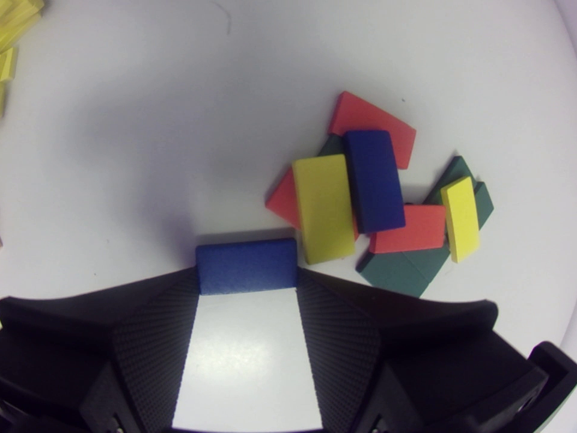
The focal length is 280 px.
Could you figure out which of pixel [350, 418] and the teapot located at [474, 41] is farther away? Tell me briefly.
I don't see any teapot in this image.

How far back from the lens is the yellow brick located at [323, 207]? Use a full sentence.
The image puts the yellow brick located at [323, 207] at a depth of 0.108 metres.

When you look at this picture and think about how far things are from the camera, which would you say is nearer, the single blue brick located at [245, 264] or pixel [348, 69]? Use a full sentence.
Out of the single blue brick located at [245, 264] and pixel [348, 69], closest to the camera is pixel [348, 69].

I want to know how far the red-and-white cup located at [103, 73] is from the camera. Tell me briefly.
No red-and-white cup in view, so I can't say.

